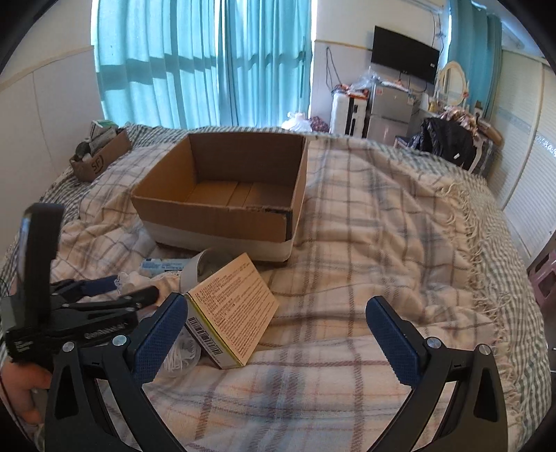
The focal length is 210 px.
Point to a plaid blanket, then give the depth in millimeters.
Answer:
(382, 243), 298 millimeters

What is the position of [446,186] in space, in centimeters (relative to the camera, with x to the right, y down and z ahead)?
(35.7, -10.0, 34.4)

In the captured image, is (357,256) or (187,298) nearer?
(187,298)

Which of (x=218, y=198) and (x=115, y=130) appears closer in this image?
(x=218, y=198)

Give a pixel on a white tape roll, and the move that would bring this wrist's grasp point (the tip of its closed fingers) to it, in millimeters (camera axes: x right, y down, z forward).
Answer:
(195, 269), offset (-84, 0, 72)

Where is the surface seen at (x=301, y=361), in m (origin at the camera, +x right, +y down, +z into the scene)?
(0.019, 0.104, 0.152)

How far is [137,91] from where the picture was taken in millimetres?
813

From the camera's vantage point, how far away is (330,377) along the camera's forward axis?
133 millimetres

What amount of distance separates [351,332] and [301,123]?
168.9cm

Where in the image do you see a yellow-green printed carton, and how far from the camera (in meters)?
[236,313], 0.177 meters

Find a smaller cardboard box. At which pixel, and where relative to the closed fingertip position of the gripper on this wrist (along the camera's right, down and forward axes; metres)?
(101,156), offset (-0.567, -0.282, 0.351)

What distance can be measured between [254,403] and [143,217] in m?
0.258

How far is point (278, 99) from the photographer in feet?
6.530

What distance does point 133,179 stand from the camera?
0.417 meters

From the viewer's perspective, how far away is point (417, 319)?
0.680 ft

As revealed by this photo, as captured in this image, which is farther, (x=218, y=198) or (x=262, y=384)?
(x=218, y=198)

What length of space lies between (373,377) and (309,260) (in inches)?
6.91

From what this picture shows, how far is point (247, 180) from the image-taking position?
40.8 centimetres

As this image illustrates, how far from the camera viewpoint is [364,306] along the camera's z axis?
21.7 cm

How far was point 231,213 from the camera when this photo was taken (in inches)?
8.70

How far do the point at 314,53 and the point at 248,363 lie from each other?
233.8cm
